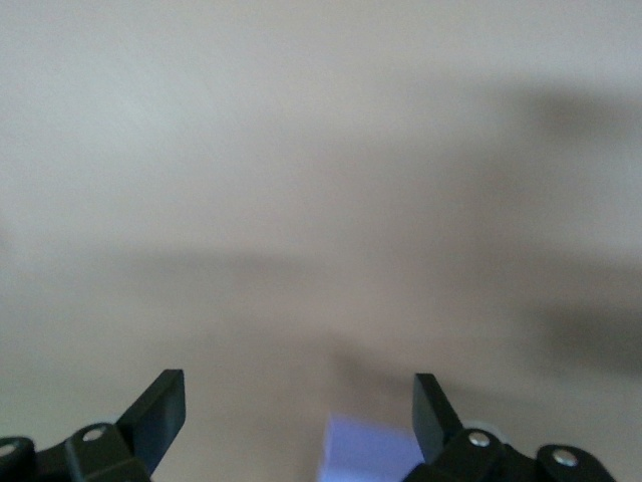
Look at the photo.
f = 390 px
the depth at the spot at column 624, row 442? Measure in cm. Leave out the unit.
23.8
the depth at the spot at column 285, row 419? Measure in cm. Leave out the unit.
26.7
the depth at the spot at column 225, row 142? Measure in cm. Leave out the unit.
25.4
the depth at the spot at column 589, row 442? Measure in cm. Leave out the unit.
24.1
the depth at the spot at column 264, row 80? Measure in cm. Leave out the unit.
24.6
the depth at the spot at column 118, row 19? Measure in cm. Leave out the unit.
25.6
